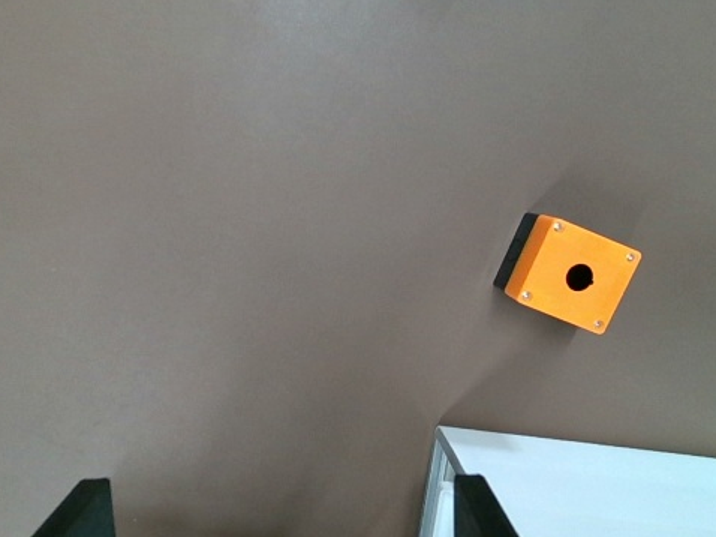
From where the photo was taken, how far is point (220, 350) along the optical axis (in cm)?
51.5

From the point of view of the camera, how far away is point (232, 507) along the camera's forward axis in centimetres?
54.3

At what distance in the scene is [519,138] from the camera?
50.3cm

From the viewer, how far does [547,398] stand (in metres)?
0.549

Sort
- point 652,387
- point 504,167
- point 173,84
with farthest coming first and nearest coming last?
1. point 652,387
2. point 504,167
3. point 173,84

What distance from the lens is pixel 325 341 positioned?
52.2 centimetres

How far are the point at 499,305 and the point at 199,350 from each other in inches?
10.72

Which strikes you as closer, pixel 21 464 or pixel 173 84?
pixel 173 84

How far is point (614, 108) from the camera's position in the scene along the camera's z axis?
0.506 meters

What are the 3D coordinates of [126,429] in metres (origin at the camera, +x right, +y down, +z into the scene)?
(-0.214, 0.149, 0.521)

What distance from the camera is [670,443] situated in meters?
0.568

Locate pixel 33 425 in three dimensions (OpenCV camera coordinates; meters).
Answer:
(-0.300, 0.145, 0.513)

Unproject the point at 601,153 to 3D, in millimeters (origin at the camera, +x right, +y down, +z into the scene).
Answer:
(208, -98, 512)

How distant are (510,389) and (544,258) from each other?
0.146 meters

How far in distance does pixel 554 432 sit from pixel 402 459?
0.480 feet

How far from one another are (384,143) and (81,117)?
254mm

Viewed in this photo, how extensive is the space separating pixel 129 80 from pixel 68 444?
1.094ft

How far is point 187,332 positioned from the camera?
51.0cm

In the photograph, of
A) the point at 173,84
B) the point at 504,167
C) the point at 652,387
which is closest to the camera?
the point at 173,84

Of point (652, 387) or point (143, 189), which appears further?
point (652, 387)

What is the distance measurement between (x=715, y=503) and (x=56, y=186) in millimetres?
593

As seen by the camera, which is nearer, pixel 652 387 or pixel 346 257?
pixel 346 257

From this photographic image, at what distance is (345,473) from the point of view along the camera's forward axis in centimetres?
54.6
